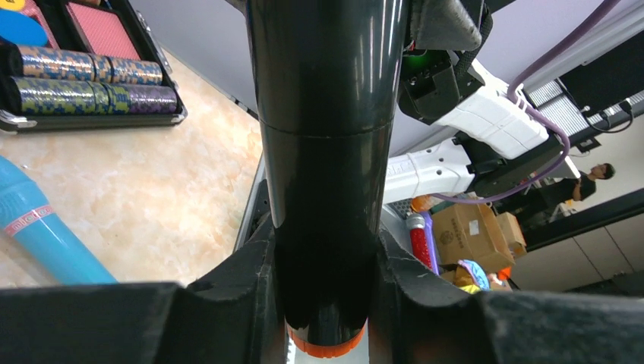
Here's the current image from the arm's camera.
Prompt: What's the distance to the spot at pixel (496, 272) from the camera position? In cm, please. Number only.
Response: 286.2

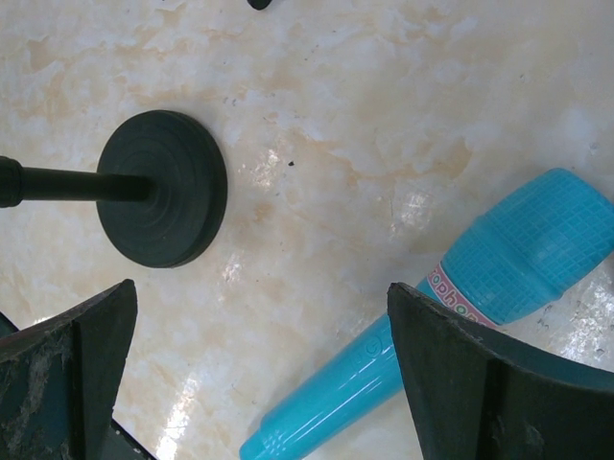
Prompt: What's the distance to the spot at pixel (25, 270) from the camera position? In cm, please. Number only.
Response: 35.9

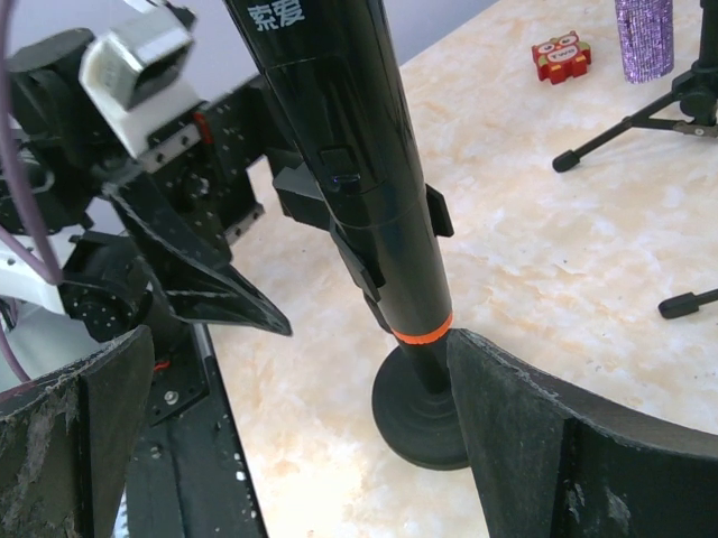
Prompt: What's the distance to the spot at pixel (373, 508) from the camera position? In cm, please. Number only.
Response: 34.0

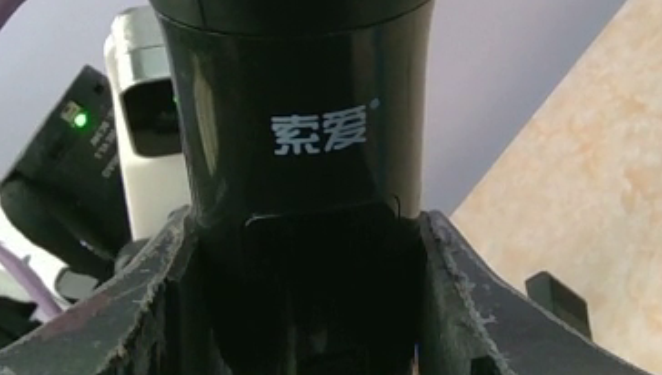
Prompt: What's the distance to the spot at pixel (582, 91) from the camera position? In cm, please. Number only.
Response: 79.4

